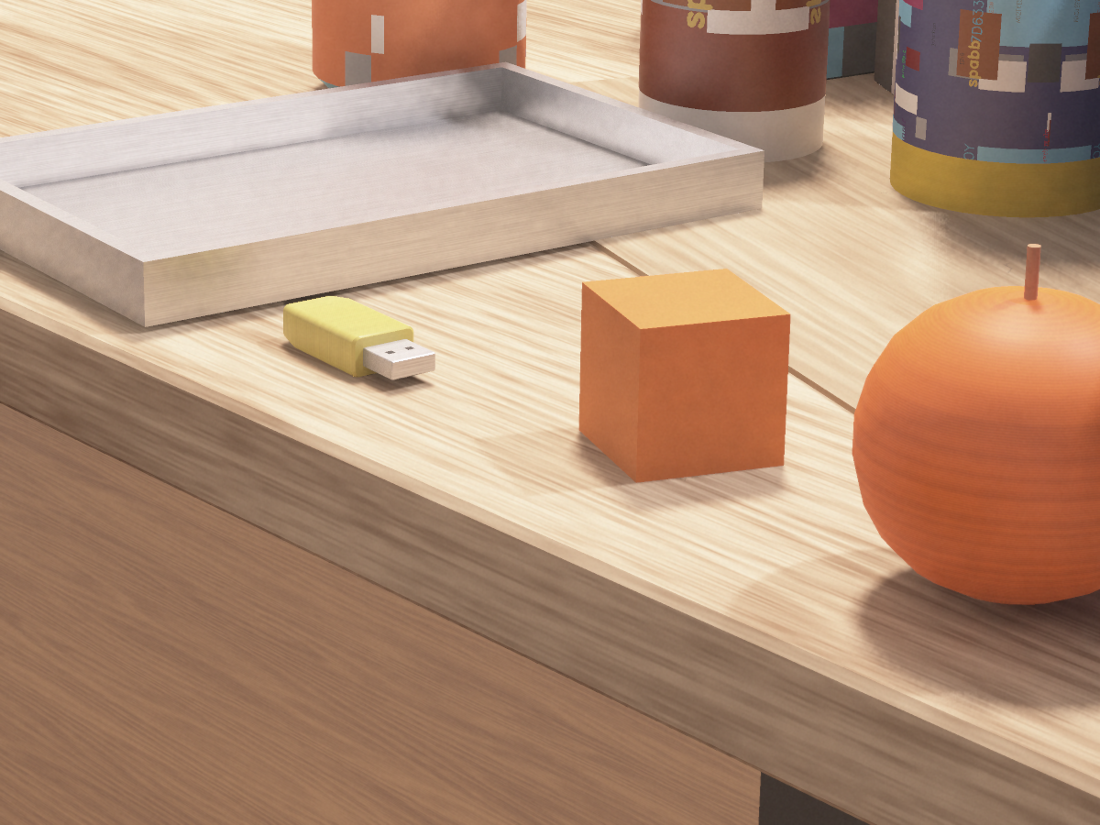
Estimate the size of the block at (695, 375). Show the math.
Actual span: about 4.6 cm
Opposite edges: (580, 373), (788, 378)
Span in the image = sqrt((788 - 580)^2 + (378 - 373)^2) = 208 px
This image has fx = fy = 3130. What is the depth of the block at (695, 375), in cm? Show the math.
Distance from the camera = focal length * actual span / span in the image = 3130 * 4.6 / 208 = 69.2 cm
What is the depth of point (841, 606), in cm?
59.4
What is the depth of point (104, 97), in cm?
95.5
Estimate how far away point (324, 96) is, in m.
0.891
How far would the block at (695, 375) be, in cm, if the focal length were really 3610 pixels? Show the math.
Distance from the camera = focal length * actual span / span in the image = 3610 * 4.6 / 208 = 79.8 cm
